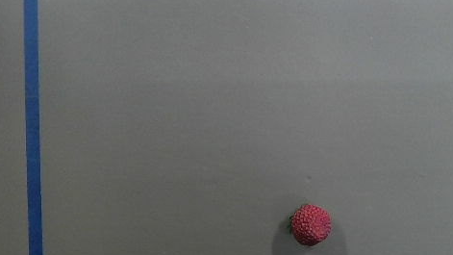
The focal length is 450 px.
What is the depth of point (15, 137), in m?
0.33
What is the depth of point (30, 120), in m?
0.33
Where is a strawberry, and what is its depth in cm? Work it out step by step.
Location: (310, 226)
Opposite edges: (296, 211), (324, 239)
Size in pixels = √((324 − 296)² + (239 − 211)²) = 40 px
Actual size ≈ 2.9 cm
Depth = focal length × actual size ÷ size in pixels = 450 × 2.9 ÷ 40 = 32.6 cm
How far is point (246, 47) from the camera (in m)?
0.35
